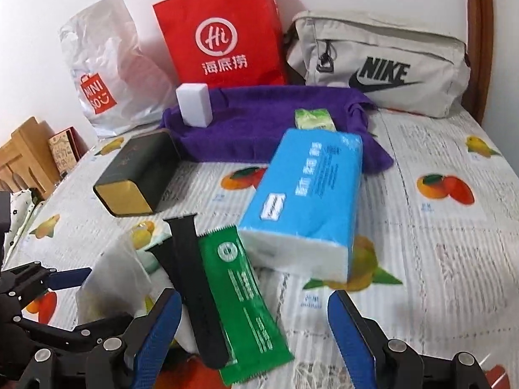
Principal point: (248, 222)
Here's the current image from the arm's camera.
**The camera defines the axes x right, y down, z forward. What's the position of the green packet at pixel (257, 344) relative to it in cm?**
(0.2, 8.9, 17.9)

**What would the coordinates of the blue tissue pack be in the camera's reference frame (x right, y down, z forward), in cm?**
(3.1, 0.0, 18.8)

